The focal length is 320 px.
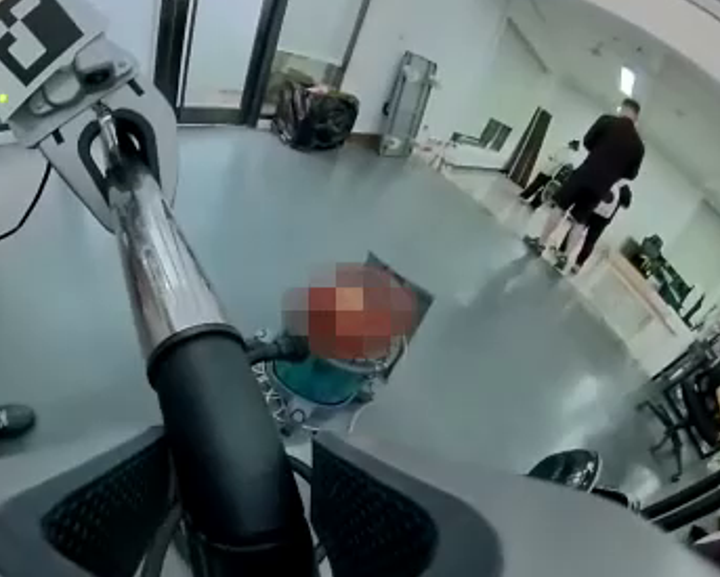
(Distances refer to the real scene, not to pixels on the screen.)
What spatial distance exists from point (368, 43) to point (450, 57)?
136.9 cm

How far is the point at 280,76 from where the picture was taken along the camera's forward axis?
2526mm

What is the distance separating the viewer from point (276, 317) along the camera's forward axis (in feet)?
4.076

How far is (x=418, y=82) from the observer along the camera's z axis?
328.9 centimetres

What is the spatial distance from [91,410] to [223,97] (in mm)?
2614

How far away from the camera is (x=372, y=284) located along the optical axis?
2.941 ft

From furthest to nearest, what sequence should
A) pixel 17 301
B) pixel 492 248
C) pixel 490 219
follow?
1. pixel 490 219
2. pixel 492 248
3. pixel 17 301

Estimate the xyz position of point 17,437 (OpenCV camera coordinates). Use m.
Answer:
(-0.865, 0.439, 0.473)

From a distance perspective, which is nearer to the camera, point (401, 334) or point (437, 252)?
point (401, 334)

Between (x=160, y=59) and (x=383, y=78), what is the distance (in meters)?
2.225

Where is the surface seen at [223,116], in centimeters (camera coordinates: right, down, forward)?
(-109.5, -153.6, 238.0)

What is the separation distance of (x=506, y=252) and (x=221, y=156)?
104.00 inches

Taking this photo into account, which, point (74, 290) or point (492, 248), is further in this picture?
point (492, 248)

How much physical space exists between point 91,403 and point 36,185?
4.379ft

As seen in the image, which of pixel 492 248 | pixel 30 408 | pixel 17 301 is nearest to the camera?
pixel 30 408

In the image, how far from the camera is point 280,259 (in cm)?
150.9

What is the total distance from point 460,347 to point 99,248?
70.23 inches

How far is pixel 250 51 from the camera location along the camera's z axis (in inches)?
84.53

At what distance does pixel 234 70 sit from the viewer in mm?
2161

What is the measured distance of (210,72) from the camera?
2020 mm

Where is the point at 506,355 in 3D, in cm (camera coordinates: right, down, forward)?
(84.3, 37.0, 186.3)

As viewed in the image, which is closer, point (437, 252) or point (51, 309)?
point (51, 309)

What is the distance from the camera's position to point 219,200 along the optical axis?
1627 mm
